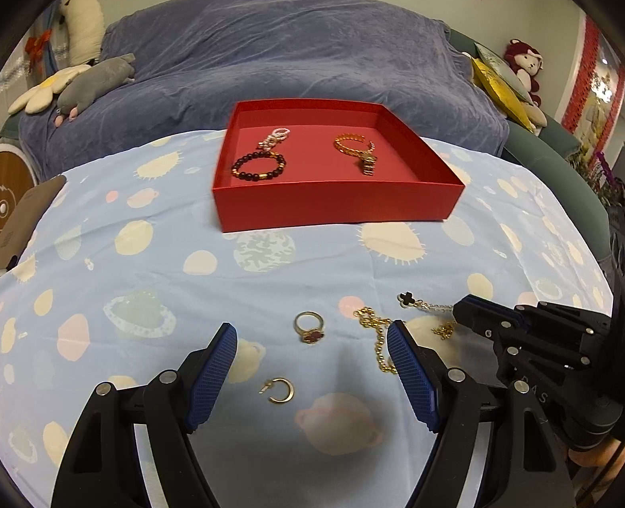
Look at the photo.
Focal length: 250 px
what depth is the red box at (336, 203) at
The distance from the camera to the red box at (336, 203) is 8.1 inches.
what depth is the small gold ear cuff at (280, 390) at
The distance from the camera to the small gold ear cuff at (280, 390) is 5.3 inches.
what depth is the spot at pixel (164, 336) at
The distance from the camera to the spot at pixel (164, 336) is 5.7 inches.
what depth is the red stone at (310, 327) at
The distance from the camera to the red stone at (310, 327) is 6.4 inches.
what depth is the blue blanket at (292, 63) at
The distance from the camera to the blue blanket at (292, 63) is 29.6 inches.
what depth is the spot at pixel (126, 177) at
The distance from the camera to the spot at pixel (126, 177) is 10.0 inches.
